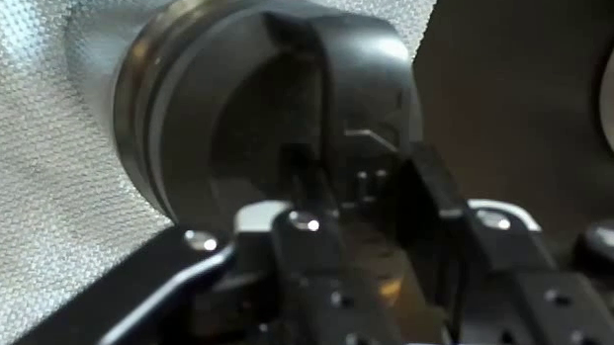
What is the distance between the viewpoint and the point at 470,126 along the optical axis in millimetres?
503

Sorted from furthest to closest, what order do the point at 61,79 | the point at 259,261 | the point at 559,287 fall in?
the point at 61,79
the point at 259,261
the point at 559,287

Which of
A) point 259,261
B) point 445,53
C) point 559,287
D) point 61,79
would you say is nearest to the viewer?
point 559,287

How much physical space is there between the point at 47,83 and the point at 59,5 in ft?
0.143

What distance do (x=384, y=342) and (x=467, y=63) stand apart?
41.8 centimetres

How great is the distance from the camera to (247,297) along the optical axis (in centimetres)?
12.1

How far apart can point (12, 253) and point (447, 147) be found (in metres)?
0.287

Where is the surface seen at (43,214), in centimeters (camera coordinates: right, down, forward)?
(-15.3, 2.4, 41.0)

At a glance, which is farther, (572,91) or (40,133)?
(572,91)

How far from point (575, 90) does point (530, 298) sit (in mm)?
458

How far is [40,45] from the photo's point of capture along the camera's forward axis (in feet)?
1.255

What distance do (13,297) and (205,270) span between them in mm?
347

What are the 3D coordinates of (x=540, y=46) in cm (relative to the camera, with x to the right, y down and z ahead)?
(15.6, -8.6, 50.6)

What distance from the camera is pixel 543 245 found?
128mm

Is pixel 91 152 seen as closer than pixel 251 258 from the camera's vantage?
No

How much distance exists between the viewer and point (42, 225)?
0.412 m

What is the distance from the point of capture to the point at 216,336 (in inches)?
4.76

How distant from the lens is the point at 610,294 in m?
0.124

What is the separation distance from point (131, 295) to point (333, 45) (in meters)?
0.077

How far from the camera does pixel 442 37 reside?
1.563 ft

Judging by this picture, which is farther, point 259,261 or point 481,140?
point 481,140

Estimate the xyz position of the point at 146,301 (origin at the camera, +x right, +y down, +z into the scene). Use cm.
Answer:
(-2.3, 1.9, 10.4)

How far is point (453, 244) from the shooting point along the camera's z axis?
13.6 cm
